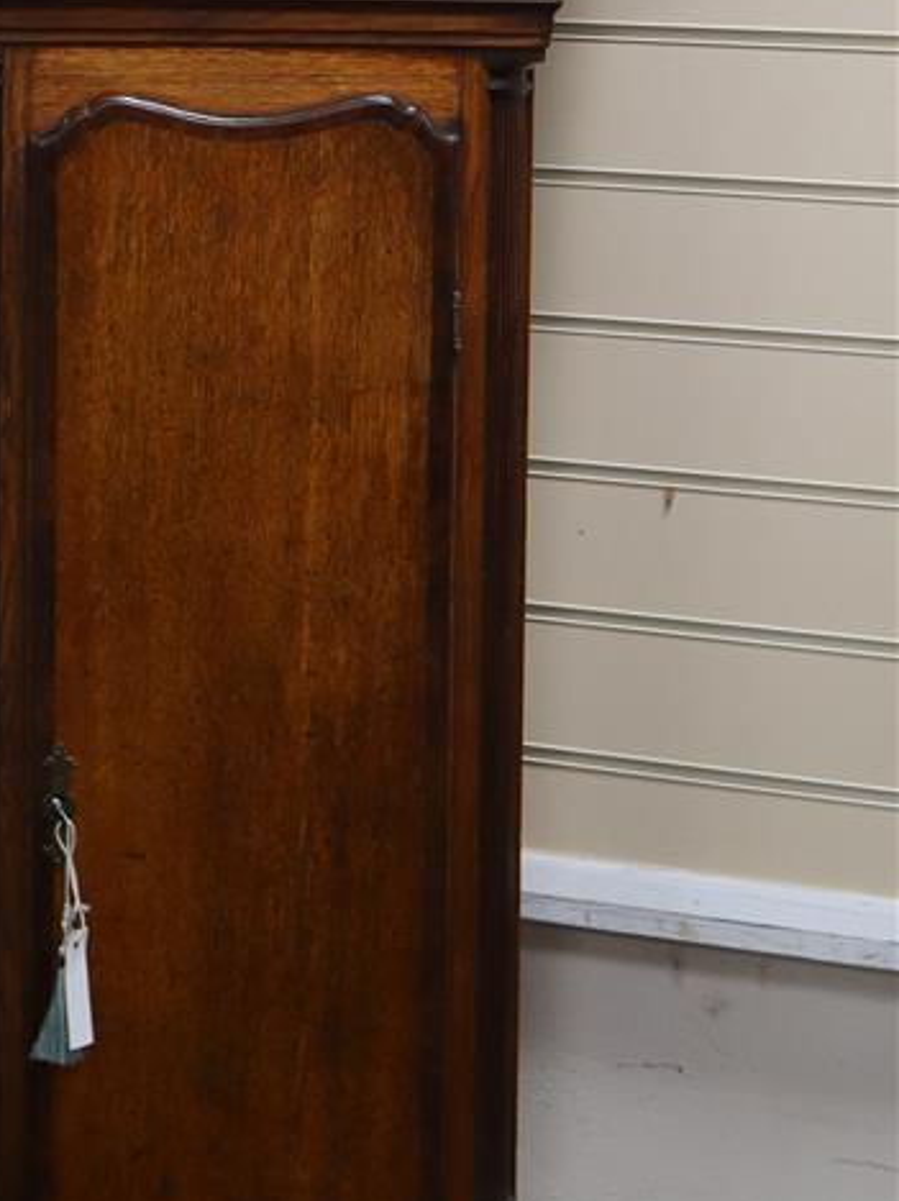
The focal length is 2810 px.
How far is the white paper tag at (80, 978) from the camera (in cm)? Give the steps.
Opposite edges: (73, 924), (82, 1058)
True size ≈ 8.1 cm
Size in pixels = √((82 - 73)² + (1058 - 924)²) = 134 px
Distance from the camera = focal length · true size / size in pixels = 2810 · 8.1 / 134 = 169.9 cm
